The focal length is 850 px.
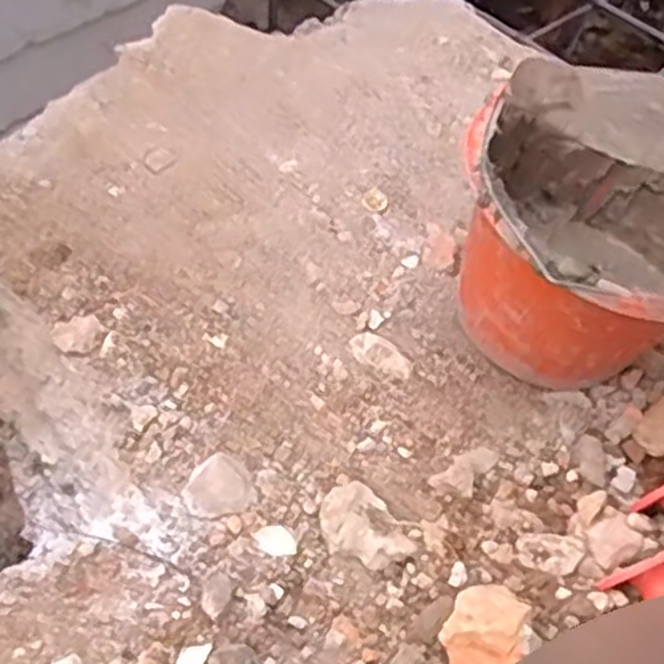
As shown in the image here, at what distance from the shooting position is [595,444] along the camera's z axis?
2.196 feet

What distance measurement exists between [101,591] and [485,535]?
0.277m

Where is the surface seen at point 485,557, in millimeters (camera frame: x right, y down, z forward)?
(109, 161, 598)

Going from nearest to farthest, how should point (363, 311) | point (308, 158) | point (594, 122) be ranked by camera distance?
point (594, 122) → point (363, 311) → point (308, 158)

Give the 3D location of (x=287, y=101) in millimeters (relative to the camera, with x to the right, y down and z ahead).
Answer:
(-46, -228, 874)

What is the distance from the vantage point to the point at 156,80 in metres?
0.853

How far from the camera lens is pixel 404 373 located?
699mm

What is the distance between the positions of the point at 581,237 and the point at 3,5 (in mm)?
686

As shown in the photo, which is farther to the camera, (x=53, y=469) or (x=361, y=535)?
(x=53, y=469)

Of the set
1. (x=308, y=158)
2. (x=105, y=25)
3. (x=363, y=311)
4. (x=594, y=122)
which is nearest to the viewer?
(x=594, y=122)

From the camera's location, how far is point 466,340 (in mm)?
729

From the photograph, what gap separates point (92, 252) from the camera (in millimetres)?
726

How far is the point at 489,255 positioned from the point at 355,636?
0.954ft

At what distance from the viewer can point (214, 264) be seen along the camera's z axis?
0.742m

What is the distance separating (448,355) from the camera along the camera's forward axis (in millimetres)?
720

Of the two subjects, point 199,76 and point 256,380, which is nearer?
point 256,380

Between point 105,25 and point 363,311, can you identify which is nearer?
point 363,311

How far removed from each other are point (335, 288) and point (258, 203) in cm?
11.9

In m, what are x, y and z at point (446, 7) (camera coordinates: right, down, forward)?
(0.138, -0.391, 1.086)

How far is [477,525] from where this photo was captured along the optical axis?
62.4cm

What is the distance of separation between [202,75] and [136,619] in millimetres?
551

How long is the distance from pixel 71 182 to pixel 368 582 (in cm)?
44.8

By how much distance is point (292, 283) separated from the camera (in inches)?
29.00
